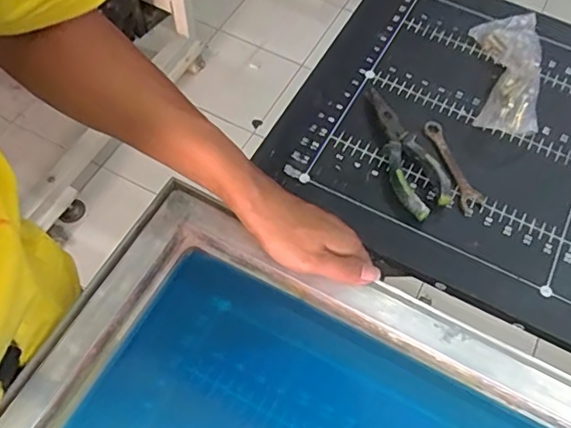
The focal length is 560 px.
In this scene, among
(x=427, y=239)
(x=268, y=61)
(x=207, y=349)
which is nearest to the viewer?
(x=207, y=349)

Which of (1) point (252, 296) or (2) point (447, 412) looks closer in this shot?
(2) point (447, 412)

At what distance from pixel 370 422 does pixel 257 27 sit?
176.2cm

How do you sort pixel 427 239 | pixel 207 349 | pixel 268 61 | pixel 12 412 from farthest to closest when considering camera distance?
pixel 268 61, pixel 427 239, pixel 207 349, pixel 12 412

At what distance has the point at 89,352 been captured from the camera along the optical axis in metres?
0.450

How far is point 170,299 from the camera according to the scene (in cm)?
49.7

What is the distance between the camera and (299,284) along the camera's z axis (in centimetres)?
47.6

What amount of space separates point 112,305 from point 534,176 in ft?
1.412

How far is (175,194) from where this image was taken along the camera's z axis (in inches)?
20.02

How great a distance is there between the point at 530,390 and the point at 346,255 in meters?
0.178

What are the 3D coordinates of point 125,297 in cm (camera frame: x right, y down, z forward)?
(-13.1, 6.8, 46.7)

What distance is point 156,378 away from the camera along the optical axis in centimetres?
46.5

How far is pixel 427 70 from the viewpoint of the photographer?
2.091ft

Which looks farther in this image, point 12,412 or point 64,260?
point 64,260

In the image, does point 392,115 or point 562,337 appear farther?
point 392,115

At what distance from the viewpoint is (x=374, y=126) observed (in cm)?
58.8

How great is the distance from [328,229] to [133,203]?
1.231m

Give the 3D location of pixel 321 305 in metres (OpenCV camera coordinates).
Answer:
(0.031, 0.079, 0.485)

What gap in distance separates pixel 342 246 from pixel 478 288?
144 mm

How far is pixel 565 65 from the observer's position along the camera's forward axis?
649mm

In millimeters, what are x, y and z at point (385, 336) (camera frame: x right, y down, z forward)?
(84, 103, 471)

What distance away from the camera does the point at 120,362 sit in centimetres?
47.3

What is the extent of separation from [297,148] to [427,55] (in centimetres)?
21.6
